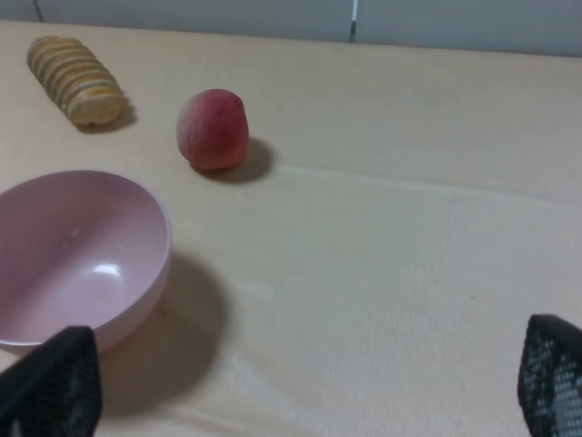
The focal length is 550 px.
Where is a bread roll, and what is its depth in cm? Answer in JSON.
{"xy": [75, 79], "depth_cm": 55.1}
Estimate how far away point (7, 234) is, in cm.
41.4
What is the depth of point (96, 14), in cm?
69.9
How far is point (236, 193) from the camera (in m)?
0.512
